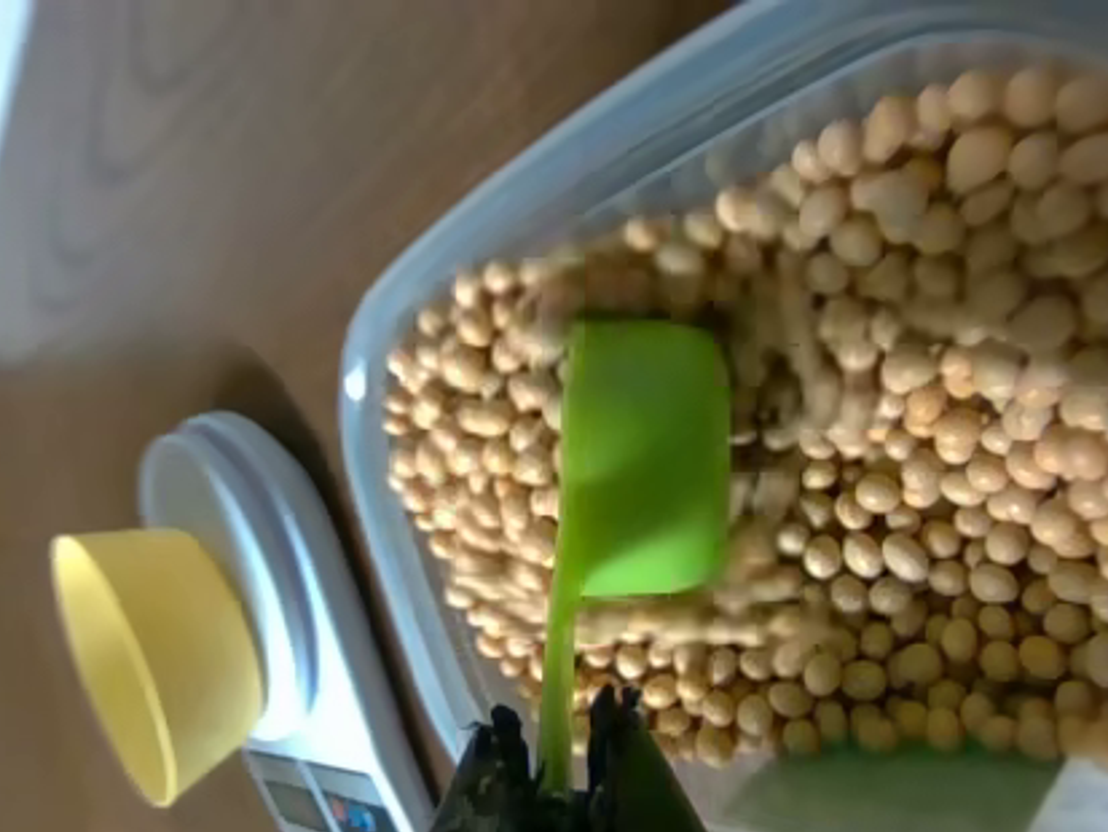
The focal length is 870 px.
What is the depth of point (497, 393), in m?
0.164
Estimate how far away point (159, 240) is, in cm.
41.9
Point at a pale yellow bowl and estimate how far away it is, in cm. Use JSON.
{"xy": [156, 629], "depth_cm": 32.0}
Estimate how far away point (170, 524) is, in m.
0.386
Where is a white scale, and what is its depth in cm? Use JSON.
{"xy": [224, 487], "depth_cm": 33.7}
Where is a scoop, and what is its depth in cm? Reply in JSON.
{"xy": [645, 430], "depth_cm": 12.0}
